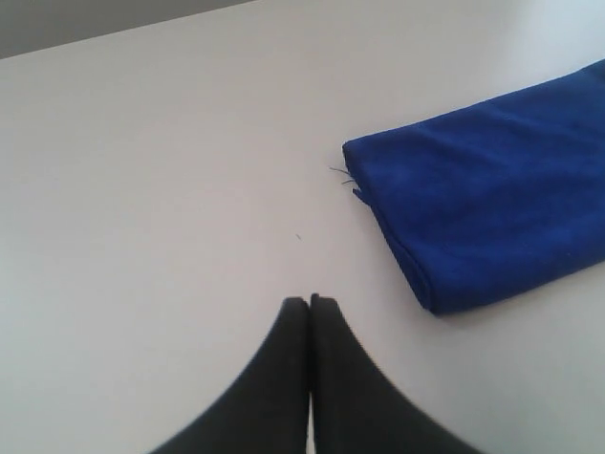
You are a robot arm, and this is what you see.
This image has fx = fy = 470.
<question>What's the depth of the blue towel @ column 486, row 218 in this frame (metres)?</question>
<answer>0.374 m</answer>
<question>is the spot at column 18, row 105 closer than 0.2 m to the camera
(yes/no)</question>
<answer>no</answer>
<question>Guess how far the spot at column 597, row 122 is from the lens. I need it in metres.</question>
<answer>0.431 m</answer>
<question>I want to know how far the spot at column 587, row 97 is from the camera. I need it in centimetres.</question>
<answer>45.0 cm</answer>
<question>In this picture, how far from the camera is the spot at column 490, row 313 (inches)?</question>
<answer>13.5 in</answer>
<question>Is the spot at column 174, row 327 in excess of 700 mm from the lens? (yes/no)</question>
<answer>no</answer>
